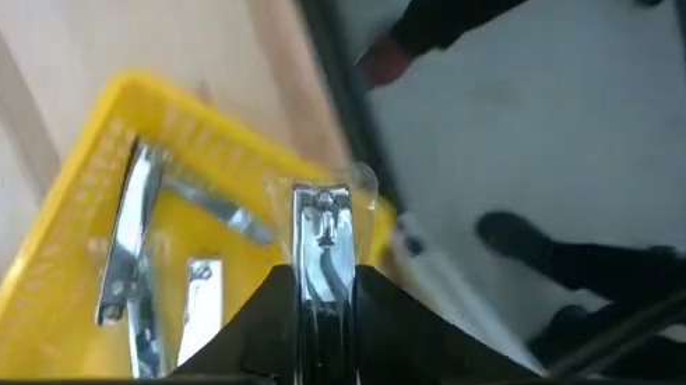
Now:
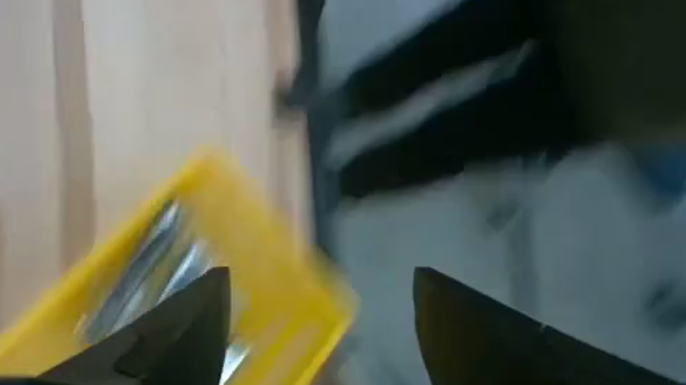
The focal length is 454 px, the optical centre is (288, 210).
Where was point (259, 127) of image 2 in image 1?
[226, 17]
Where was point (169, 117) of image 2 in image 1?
[110, 43]
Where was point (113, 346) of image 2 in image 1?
on the gripper
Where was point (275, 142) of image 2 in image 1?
[253, 29]
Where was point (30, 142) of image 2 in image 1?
out of view
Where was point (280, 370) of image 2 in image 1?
hidden
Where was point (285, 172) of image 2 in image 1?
[276, 63]
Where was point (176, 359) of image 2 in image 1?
on the gripper
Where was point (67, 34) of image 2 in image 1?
out of view
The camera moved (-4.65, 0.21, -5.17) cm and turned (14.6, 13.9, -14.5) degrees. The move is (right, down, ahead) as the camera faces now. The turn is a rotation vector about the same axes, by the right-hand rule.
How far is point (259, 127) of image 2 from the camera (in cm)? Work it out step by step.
In image 1: (226, 17)
Lens distortion: small
Corrected for the turn = (226, 17) rotated by (-14.6, -13.9, 14.5) degrees = (154, 113)
Disparity in x = 154 − 259 = -105 px
Pixels from centre = 154 − 288 = -134 px
Depth = (focal length × move right − pixels from centre × move ahead) ÷ disparity = (454 × (-4.65) − (-134) × (-5.17)) ÷ (-105) = (-2111.1 − 692.78) ÷ (-105) = -2803.88 ÷ (-105) = 26.7 cm
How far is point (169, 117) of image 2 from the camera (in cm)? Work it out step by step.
In image 1: (110, 43)
Lens distortion: small
Corrected for the turn = (110, 43) rotated by (-14.6, -13.9, 14.5) degrees = (25, 99)
Disparity in x = 25 − 169 = -144 px
Pixels from centre = 25 − 288 = -263 px
Depth = (focal length × move right − pixels from centre × move ahead) ÷ disparity = (454 × (-4.65) − (-263) × (-5.17)) ÷ (-144) = (-2111.1 − 1359.71) ÷ (-144) = -3470.81 ÷ (-144) = 24.1 cm
